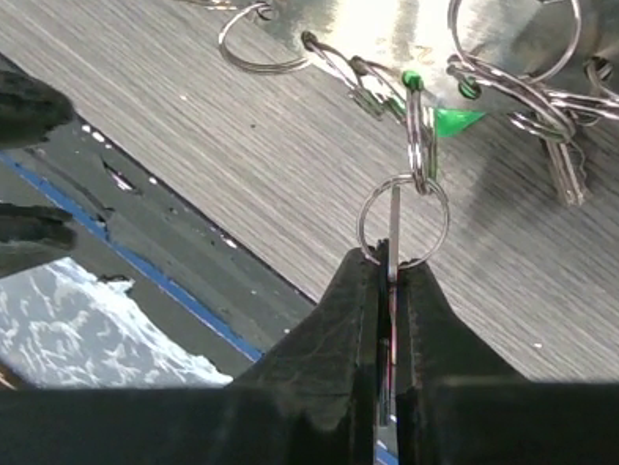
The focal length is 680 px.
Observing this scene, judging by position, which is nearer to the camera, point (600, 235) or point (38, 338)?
point (600, 235)

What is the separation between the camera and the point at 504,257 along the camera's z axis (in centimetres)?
15.5

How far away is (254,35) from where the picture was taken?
0.507ft

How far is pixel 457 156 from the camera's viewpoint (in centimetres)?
14.3

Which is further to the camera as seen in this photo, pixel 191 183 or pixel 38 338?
pixel 38 338

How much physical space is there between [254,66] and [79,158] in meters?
0.118

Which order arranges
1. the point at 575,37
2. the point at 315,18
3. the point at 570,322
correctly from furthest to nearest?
1. the point at 570,322
2. the point at 315,18
3. the point at 575,37

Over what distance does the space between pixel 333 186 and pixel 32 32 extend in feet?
0.357

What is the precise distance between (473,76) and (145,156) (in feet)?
0.452

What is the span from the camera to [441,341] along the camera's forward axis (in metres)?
0.091

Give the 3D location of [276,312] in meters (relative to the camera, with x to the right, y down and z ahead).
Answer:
(-0.011, 0.028, 0.246)

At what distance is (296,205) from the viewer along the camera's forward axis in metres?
0.193

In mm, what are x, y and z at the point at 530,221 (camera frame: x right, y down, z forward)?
(48, -2, 143)

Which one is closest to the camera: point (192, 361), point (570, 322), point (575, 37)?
point (575, 37)

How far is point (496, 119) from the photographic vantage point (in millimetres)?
129

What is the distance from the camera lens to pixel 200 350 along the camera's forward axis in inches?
11.96

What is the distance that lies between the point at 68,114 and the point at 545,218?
0.305 feet

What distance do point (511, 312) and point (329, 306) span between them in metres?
0.077

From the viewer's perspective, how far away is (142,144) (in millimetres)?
221

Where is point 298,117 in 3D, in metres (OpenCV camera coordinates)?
(-0.002, -0.028, 0.166)

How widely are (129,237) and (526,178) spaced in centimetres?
18.0

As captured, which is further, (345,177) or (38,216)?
(345,177)

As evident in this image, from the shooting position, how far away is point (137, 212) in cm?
25.8
